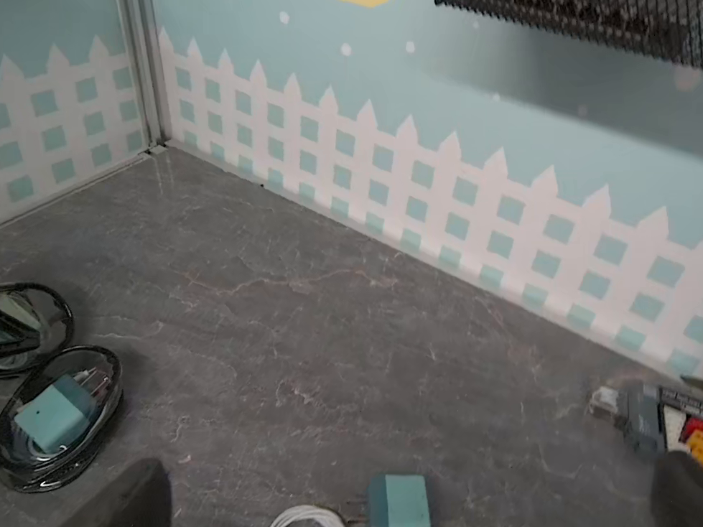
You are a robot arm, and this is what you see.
1. Is a leftward sweep from the image centre the one that risks meeting the filled pouch at (40, 471)?
Yes.
2. To push the filled pouch at (40, 471) off the farther of the photo's left and right edges, which side of it do I poke, left or right?
Left.
